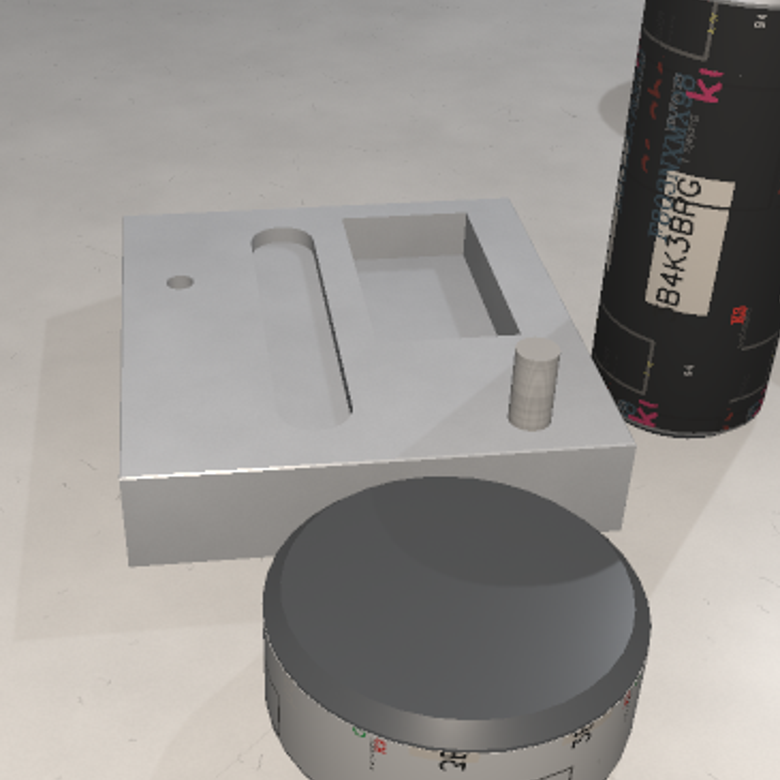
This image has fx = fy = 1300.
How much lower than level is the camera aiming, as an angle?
34°
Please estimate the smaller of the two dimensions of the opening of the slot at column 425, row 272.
4.3 cm
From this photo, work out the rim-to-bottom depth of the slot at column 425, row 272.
1.6 cm
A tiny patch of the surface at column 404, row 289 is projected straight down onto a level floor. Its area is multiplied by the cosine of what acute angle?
0°
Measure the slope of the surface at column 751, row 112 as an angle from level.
90°
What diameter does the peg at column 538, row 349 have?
1.1 cm
